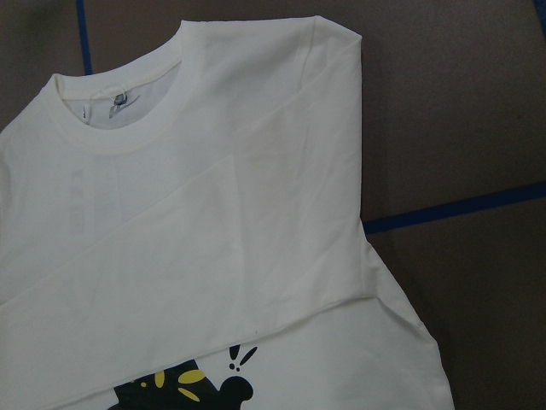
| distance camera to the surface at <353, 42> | 316 mm |
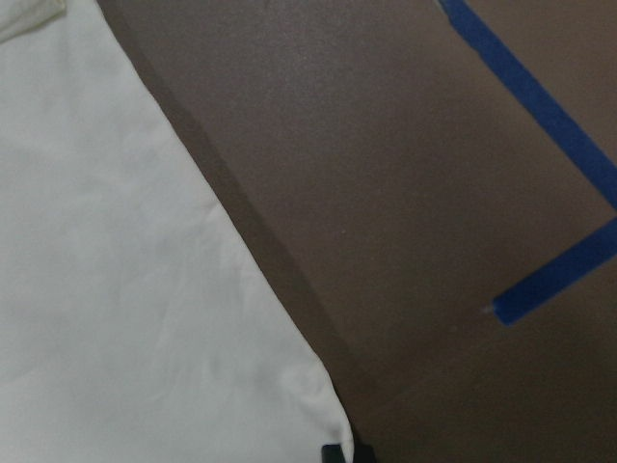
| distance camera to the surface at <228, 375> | 173 mm |
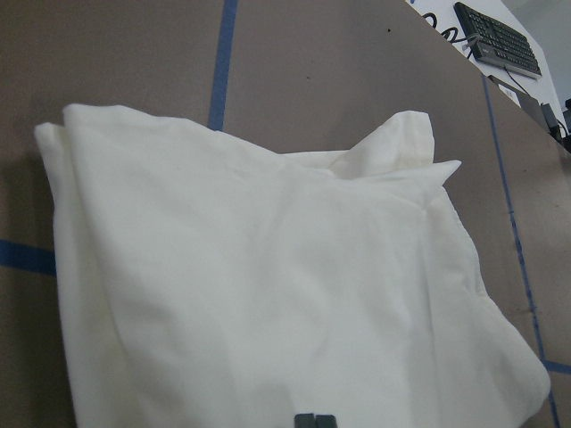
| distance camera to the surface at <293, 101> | 306 mm |
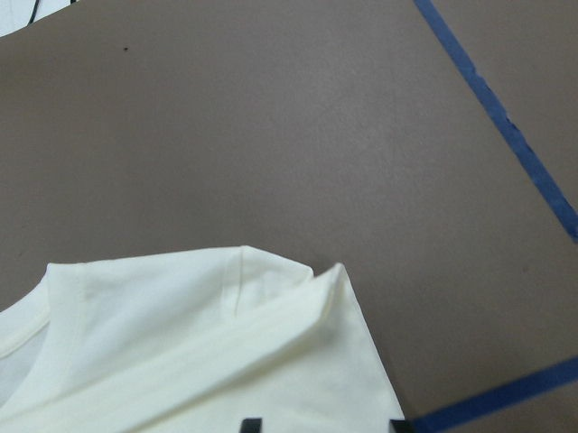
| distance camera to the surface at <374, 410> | 210 mm |
